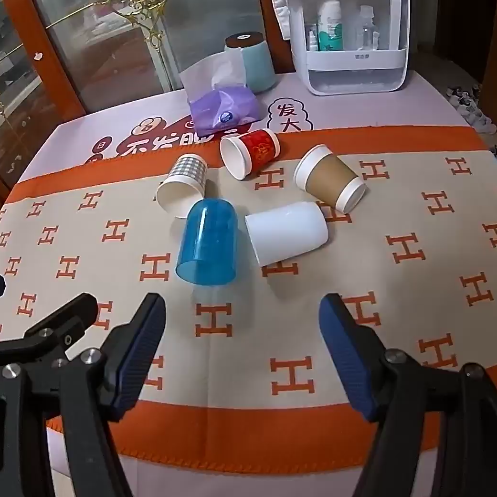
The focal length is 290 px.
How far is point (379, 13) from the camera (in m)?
0.443
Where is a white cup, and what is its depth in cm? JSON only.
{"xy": [287, 231], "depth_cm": 34.0}
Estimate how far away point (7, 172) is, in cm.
117.5
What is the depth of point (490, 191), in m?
0.367
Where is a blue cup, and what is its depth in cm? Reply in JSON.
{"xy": [207, 249], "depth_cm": 34.1}
